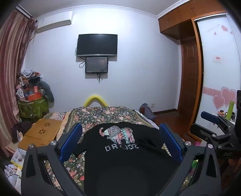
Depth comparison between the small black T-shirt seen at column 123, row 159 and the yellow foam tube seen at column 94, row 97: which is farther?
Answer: The yellow foam tube.
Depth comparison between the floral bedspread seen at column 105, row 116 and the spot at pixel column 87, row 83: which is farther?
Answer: The spot at pixel column 87, row 83.
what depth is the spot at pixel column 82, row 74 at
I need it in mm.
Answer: 1547 millimeters.
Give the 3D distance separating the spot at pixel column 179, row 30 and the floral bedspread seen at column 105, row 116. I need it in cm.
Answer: 224.3 centimeters.
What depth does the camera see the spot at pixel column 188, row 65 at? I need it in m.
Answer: 1.756 meters.
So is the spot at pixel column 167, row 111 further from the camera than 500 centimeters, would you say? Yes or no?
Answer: No.
